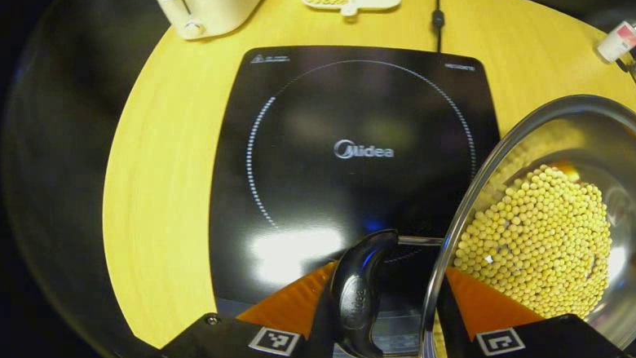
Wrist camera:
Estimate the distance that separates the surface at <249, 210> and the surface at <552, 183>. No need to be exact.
Looks like 26 cm.

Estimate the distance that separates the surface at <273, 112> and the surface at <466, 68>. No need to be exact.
Looks like 21 cm.

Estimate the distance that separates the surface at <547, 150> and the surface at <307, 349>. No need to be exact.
Looks like 21 cm.

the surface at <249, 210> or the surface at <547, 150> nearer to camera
That would be the surface at <547, 150>.

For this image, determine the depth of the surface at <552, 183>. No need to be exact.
I'd estimate 15 cm.

